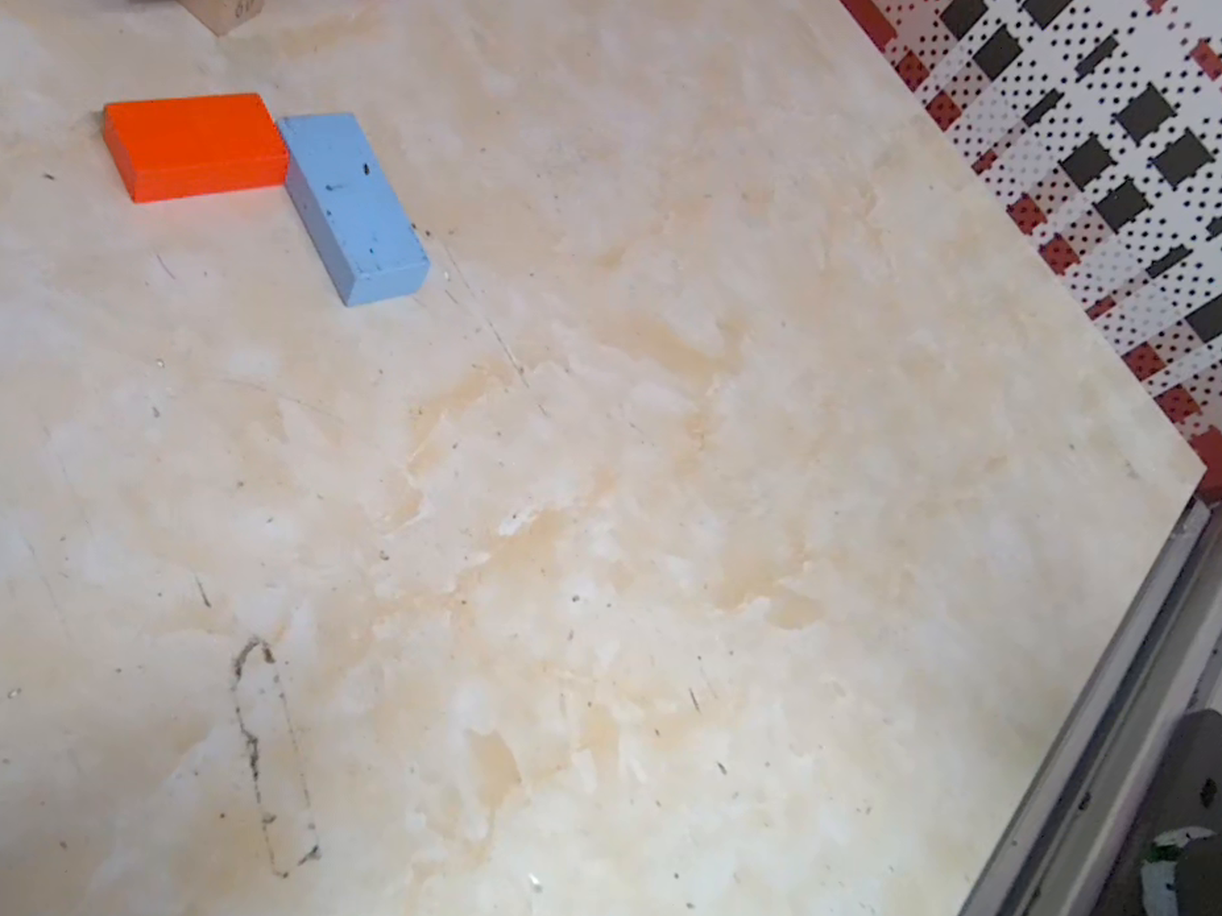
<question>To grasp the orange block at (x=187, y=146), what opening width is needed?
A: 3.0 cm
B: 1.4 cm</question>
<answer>A: 3.0 cm</answer>
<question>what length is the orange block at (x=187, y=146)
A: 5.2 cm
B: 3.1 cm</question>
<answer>A: 5.2 cm</answer>
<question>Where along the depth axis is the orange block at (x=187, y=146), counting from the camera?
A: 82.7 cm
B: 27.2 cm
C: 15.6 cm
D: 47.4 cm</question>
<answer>B: 27.2 cm</answer>
